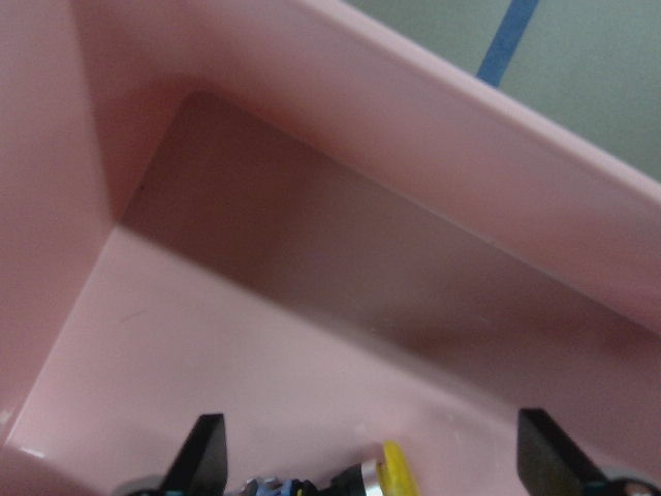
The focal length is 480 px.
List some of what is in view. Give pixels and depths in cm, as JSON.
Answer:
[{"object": "tray walls", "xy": [363, 134], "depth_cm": 14.3}]

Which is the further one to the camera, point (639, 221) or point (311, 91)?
point (311, 91)

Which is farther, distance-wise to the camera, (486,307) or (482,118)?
(486,307)

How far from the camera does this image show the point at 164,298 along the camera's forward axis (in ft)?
0.611

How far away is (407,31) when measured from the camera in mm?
186

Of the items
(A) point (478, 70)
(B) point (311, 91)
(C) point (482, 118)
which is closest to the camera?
(C) point (482, 118)

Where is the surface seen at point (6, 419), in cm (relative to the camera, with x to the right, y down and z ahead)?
(-12.4, 6.5, 18.1)

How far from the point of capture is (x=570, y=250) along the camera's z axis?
0.146m

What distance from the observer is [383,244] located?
18.8cm

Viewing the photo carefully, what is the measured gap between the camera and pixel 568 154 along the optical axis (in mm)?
90

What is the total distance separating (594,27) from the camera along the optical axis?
0.618 feet

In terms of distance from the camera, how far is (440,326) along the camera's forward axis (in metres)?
0.190

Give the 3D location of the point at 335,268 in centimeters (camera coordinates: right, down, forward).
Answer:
(0.1, 0.7, 18.8)

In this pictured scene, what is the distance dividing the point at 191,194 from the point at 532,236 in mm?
123

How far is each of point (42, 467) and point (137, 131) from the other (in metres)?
0.137

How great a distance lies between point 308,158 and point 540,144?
0.350 feet

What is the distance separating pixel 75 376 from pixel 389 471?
125 mm

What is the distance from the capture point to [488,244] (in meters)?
0.189
